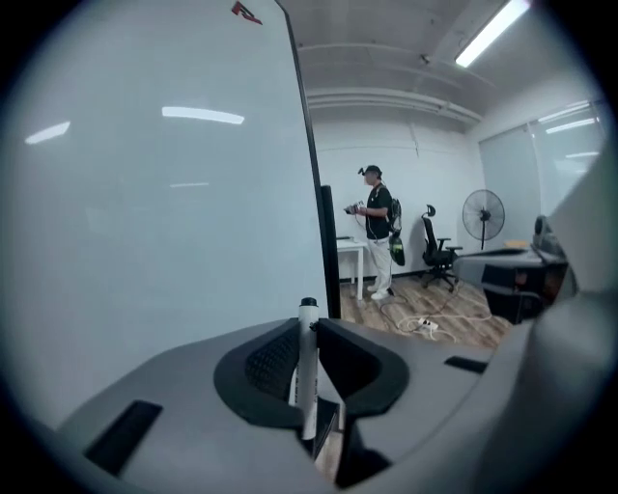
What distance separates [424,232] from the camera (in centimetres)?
210.7

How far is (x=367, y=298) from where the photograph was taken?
1.912 m

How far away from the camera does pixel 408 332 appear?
45.54 inches

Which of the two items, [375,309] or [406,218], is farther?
[406,218]

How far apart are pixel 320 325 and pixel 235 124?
0.167m

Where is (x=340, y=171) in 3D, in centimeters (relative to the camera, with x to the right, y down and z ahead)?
(48.8, -118.8, 211.0)

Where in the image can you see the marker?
(307, 362)

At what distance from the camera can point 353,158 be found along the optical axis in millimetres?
2039

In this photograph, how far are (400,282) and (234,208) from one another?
2683mm

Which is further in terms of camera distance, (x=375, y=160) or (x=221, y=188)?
(x=375, y=160)

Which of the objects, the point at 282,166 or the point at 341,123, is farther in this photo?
the point at 341,123

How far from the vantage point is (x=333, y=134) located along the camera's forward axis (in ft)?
6.527

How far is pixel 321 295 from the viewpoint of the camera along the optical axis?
231 mm

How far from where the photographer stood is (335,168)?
6.918 feet

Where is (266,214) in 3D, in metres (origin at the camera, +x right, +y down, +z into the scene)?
(-0.038, -0.029, 0.125)

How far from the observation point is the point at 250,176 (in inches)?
4.21

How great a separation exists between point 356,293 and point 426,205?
187.3 cm

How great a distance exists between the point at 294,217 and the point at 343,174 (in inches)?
90.98
